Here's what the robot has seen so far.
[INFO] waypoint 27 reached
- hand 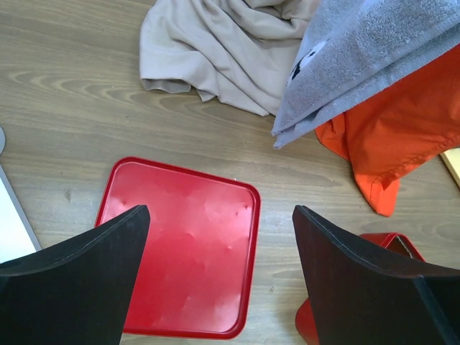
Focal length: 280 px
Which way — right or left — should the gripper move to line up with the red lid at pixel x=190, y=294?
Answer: left
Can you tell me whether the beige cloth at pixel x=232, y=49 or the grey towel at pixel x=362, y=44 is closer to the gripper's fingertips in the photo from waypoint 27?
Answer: the grey towel
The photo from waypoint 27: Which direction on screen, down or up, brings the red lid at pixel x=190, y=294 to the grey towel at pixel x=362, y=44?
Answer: up
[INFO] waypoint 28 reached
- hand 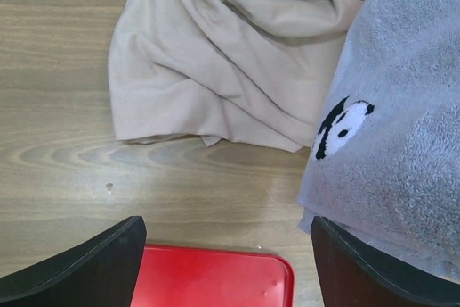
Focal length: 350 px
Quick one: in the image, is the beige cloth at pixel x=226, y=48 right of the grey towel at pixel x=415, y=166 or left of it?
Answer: left
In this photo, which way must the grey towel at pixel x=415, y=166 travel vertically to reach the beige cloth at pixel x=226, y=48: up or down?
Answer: up
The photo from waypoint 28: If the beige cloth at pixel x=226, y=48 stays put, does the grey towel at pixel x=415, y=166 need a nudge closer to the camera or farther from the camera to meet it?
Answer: farther
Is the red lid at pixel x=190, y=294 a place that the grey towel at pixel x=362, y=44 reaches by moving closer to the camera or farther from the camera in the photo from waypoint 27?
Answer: farther
